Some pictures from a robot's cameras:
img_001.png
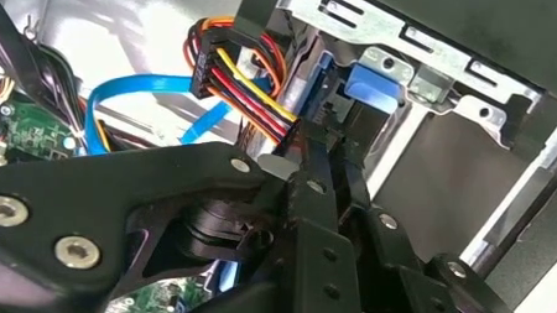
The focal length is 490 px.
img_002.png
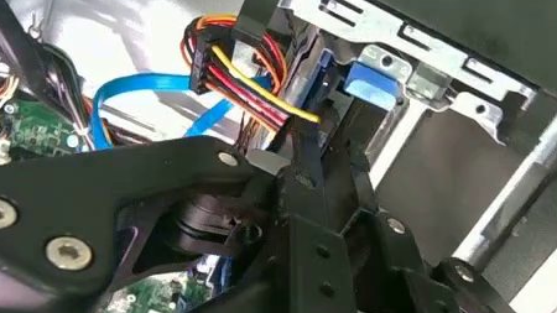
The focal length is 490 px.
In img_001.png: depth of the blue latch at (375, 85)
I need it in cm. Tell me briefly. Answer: The camera is 15.3cm from the blue latch at (375, 85).
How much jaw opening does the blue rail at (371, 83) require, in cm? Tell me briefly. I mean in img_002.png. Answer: It measures about 1.0cm.
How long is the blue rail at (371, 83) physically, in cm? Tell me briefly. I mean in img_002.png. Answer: Roughly 1.9cm at its longest.
